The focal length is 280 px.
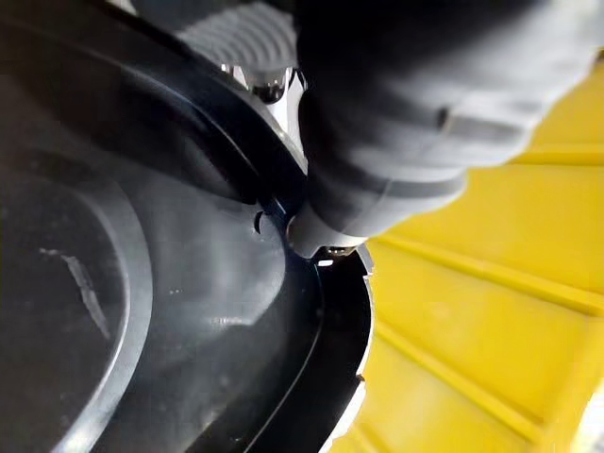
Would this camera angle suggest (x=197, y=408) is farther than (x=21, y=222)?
Yes

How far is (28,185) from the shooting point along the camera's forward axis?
3.83 inches

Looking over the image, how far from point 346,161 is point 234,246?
0.320 feet

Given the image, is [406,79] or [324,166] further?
[324,166]

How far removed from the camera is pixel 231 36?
72mm

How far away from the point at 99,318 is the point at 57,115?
0.074 m

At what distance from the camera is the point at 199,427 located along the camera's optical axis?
17.2 centimetres

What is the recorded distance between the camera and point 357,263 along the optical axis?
132 mm

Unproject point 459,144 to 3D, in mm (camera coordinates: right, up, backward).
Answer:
(32, 19, -62)

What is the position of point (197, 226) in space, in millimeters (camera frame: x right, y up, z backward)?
(-56, 4, -141)

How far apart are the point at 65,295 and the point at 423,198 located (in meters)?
0.125

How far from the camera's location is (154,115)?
4.57 inches

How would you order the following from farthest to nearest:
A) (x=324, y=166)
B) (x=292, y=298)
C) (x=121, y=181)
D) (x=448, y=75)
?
(x=292, y=298) > (x=121, y=181) > (x=324, y=166) > (x=448, y=75)

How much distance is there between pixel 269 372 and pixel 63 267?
130 mm

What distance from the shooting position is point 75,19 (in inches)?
3.38

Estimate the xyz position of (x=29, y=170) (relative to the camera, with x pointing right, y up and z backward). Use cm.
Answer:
(-9.7, 2.2, -9.8)

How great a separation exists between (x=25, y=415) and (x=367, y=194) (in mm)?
137

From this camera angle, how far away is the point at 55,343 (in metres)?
0.098

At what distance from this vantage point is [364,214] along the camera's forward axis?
3.68 inches

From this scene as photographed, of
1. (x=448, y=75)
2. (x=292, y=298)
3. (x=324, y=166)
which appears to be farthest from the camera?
(x=292, y=298)

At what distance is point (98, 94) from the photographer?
0.103m

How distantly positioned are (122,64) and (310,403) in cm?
18.9

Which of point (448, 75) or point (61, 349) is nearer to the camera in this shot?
point (448, 75)
